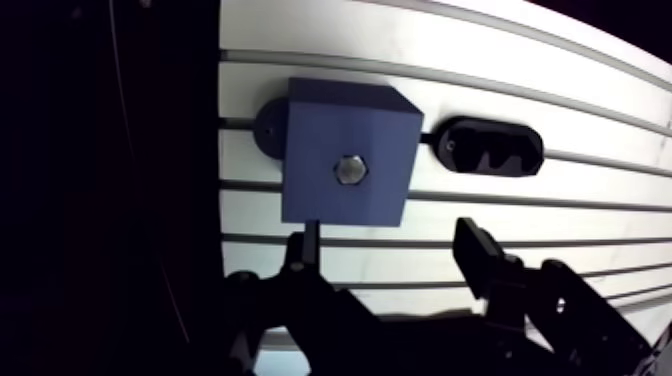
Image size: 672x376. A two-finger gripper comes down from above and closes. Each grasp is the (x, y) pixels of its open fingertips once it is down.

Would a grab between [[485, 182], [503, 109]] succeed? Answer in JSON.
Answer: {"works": true}

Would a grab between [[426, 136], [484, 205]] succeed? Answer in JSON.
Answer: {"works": false, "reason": "slips"}

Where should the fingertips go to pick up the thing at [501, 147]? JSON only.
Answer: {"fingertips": [[490, 177], [497, 113]]}

